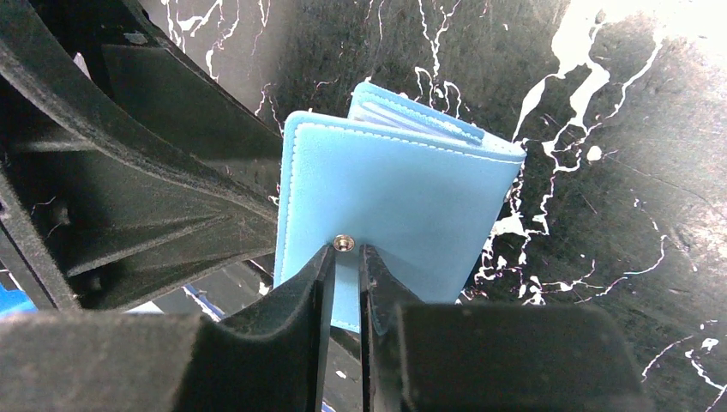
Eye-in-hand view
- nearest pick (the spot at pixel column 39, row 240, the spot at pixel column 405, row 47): The spot at pixel column 39, row 240.
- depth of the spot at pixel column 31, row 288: 10.5 cm.
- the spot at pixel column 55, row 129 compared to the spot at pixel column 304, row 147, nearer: The spot at pixel column 55, row 129.
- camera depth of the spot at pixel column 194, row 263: 14.0 cm.
